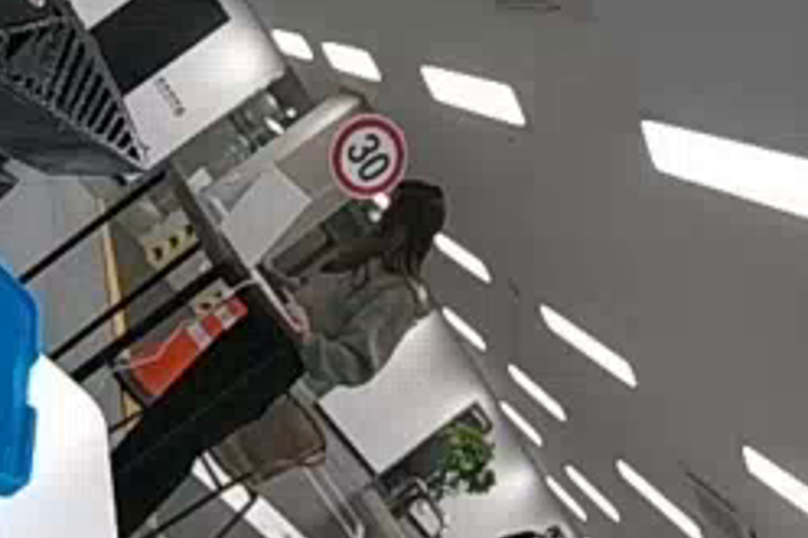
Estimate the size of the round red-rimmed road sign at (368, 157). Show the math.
True size ≈ 43.1 cm
Opposite edges: (368, 115), (368, 197)
Size in pixels = 197 - 115 = 82 px
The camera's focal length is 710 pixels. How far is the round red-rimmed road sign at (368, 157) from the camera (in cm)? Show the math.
Distance = focal length × true size / size in pixels = 710 × 43.1 / 82 = 373.2 cm
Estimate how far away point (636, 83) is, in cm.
303.9
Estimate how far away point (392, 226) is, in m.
2.41
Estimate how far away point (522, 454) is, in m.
7.77
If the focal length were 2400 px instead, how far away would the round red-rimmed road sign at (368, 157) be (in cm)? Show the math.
Distance = focal length × true size / size in pixels = 2400 × 43.1 / 82 = 1261.5 cm
